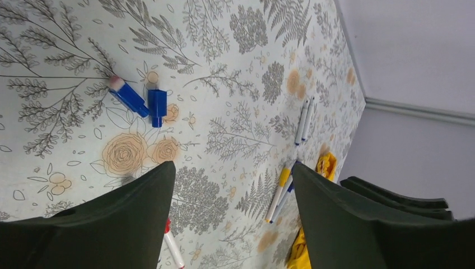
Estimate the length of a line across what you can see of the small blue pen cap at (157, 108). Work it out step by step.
Physical span ≈ 3.4 cm
Edges: (157, 89), (157, 127)
Apparent span = 127 - 89 = 38 px
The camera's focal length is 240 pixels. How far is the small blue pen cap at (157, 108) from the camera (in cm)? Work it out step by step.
Depth = focal length * physical span / apparent span = 240 * 3.4 / 38 = 21.5 cm
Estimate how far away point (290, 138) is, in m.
0.446
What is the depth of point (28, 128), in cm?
15.5
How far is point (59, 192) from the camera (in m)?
0.179
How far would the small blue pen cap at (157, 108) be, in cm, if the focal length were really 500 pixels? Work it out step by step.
Depth = focal length * physical span / apparent span = 500 * 3.4 / 38 = 44.7 cm
